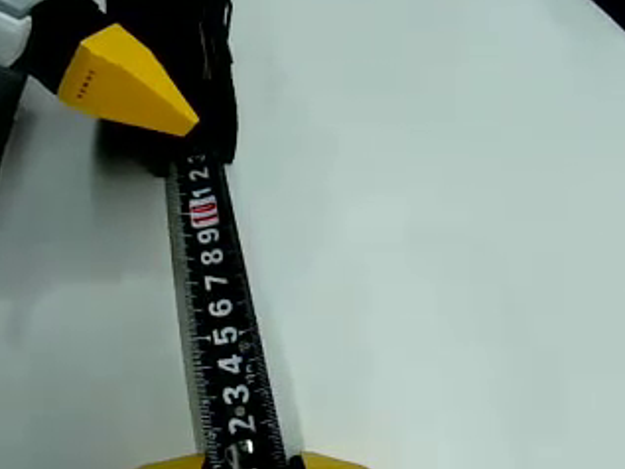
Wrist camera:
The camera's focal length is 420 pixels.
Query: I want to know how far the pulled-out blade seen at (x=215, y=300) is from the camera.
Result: 5.0 inches.
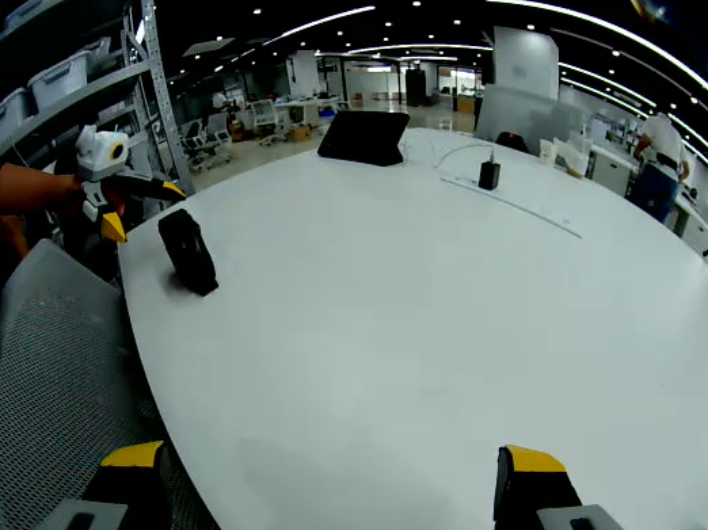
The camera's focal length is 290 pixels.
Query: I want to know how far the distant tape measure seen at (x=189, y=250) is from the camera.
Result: 11.2 inches.
